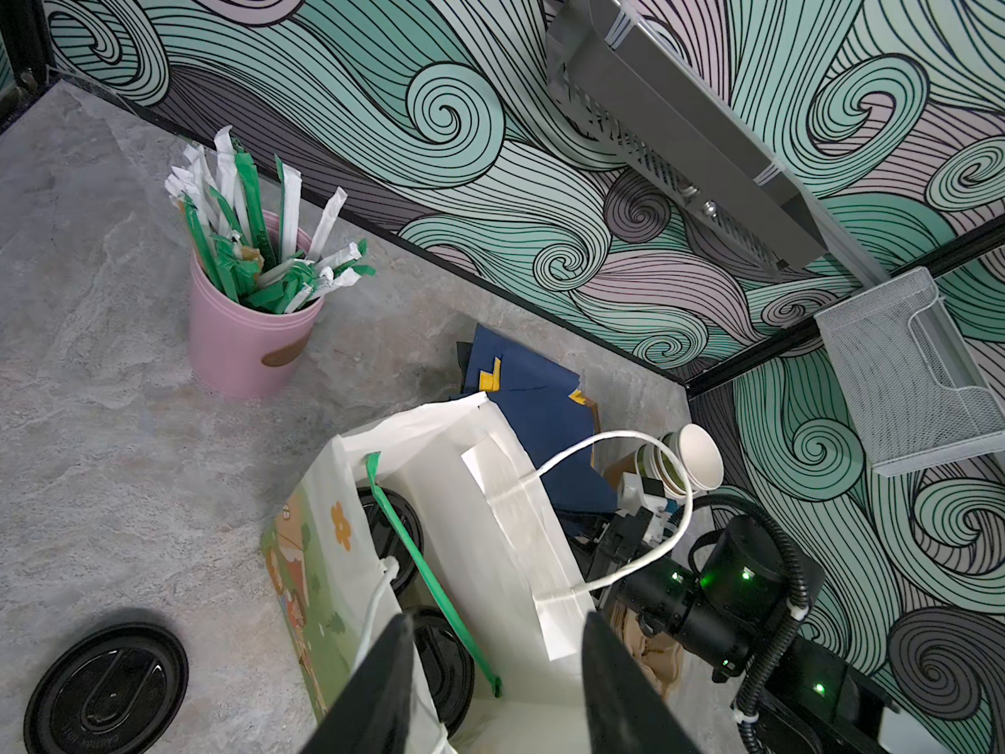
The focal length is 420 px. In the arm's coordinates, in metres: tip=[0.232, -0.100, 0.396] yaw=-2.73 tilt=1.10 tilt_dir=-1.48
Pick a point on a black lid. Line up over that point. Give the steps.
Black lid: pixel (106, 697)
Where the gripper would land: (263, 658)
Error right in the picture ≈ -0.100 m
Error up in the picture ≈ -0.023 m
Picture right, in the arm's axes = (cos(yaw), sin(yaw)) = (cos(-2.73), sin(-2.73)) = (-0.916, -0.400)
Picture up, in the arm's axes = (-sin(yaw), cos(yaw)) = (0.400, -0.916)
Move = error right × picture right + error up × picture up = -0.100 × (-0.916, -0.400) + (-0.023) × (0.400, -0.916) = (0.082, 0.061) m
Goal = tip + move = (0.232, -0.100) + (0.082, 0.061) = (0.314, -0.039) m
Length of the move = √(0.082² + 0.061²) = 0.102 m
Lined up already (within 0.02 m)? 0.102 ≥ 0.02, so no
